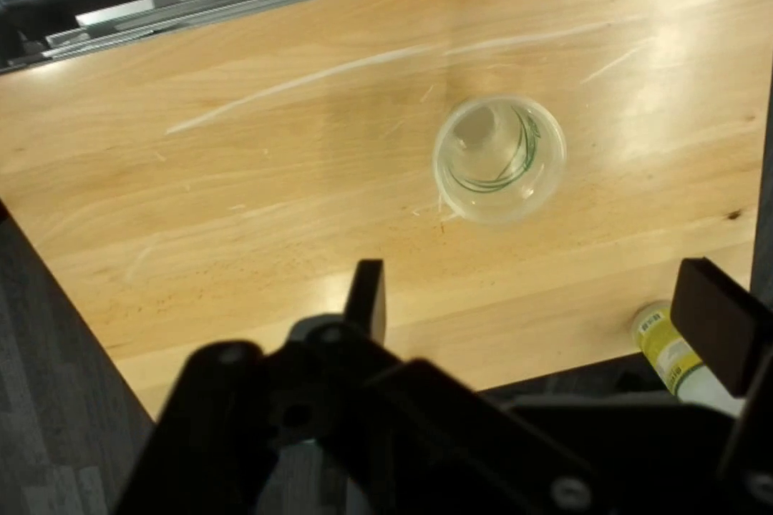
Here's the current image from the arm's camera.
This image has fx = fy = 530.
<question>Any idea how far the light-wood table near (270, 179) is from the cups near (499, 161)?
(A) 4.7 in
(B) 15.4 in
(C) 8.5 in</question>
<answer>C</answer>
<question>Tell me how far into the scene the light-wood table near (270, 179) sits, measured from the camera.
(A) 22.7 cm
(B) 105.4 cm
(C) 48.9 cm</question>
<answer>C</answer>
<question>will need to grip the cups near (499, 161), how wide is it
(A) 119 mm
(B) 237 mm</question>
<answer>A</answer>
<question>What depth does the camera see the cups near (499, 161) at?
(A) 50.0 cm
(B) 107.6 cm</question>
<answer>A</answer>
